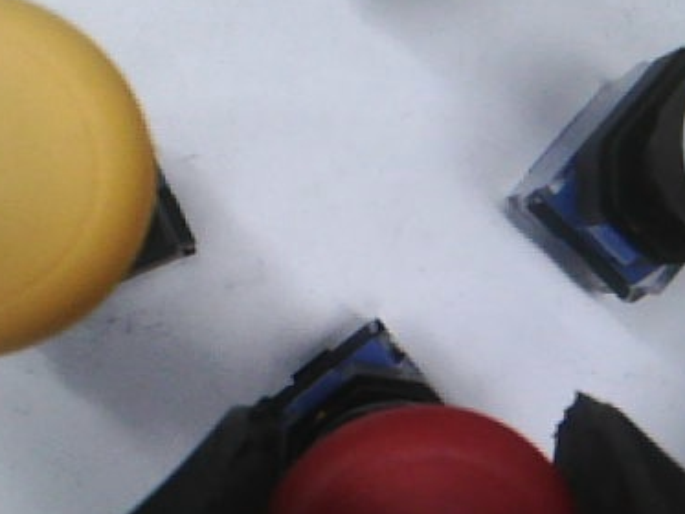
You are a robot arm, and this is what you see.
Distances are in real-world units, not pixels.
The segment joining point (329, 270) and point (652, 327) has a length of 6.8 centimeters.
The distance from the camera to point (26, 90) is 9.4 centimeters.
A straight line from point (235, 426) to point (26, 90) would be 4.6 centimeters long.
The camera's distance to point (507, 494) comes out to 9.9 centimeters.
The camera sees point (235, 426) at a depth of 11.3 centimeters.
